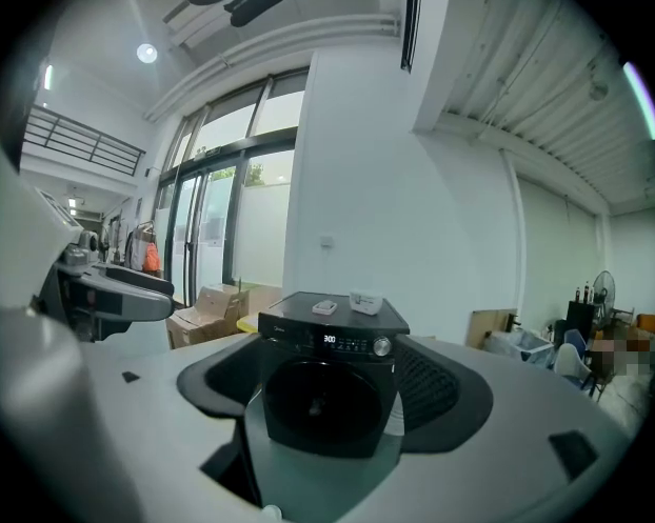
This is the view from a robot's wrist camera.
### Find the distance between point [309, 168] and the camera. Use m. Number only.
1.40

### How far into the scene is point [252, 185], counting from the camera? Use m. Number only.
1.91

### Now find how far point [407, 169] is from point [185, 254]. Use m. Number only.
3.22

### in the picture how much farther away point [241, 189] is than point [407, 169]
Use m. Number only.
0.69

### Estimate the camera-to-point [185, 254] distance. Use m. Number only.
2.06

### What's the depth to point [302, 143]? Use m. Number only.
1.41

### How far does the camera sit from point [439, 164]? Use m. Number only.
1.18

